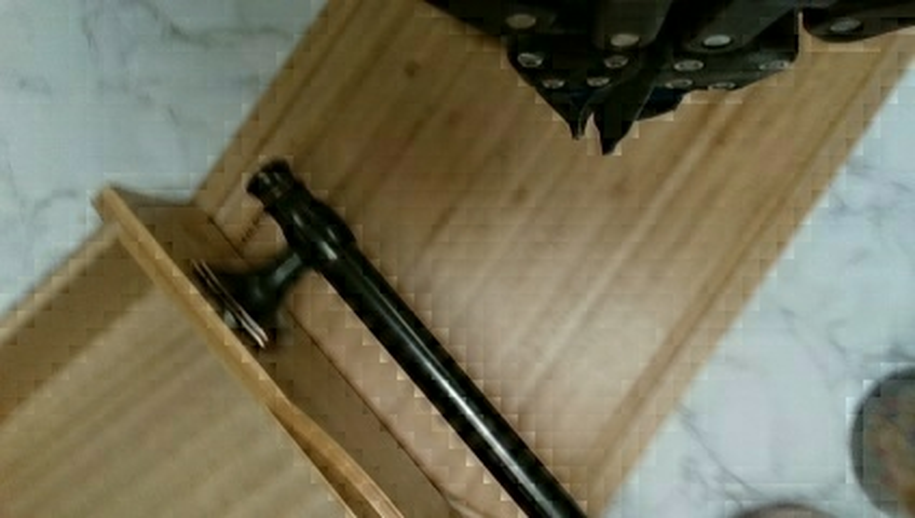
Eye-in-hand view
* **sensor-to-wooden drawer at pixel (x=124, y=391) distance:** 37.6 cm.
